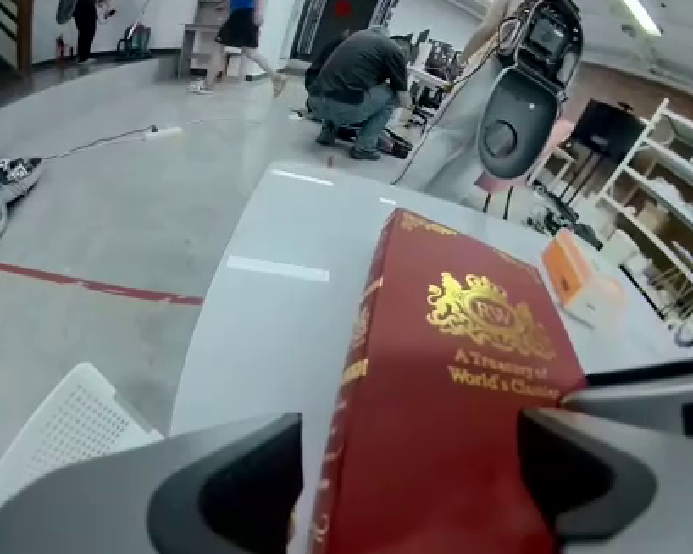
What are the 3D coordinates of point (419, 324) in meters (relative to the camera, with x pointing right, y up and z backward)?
(0.040, -0.026, -0.136)

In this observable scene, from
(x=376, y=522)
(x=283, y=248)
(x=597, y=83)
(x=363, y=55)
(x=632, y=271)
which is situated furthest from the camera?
(x=597, y=83)

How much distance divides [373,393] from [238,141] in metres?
1.718

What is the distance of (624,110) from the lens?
66.07 inches

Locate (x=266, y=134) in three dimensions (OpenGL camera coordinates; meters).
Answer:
(-0.557, 0.932, -1.617)

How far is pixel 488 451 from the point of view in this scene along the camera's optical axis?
89 millimetres

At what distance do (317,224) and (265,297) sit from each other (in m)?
0.110

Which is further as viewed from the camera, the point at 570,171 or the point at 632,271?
the point at 570,171

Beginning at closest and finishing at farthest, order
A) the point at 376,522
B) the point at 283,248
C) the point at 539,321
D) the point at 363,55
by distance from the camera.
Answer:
the point at 376,522, the point at 539,321, the point at 283,248, the point at 363,55

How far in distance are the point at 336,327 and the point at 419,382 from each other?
8.5cm

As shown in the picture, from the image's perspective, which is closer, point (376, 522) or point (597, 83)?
point (376, 522)

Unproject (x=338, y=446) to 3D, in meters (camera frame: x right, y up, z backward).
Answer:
(-0.006, -0.066, -0.090)

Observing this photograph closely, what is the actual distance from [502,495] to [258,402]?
0.132m

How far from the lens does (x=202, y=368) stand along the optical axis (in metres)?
0.144

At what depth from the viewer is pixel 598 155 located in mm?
2166

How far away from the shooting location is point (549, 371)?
12.6cm

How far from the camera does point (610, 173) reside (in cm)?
212.9

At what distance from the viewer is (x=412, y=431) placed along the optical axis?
0.094m

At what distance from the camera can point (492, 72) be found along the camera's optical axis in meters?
0.757

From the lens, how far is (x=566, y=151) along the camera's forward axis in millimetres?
2813

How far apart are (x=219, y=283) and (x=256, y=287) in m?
0.028

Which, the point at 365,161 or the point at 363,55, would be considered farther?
the point at 365,161

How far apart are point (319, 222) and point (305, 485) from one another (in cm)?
23.0
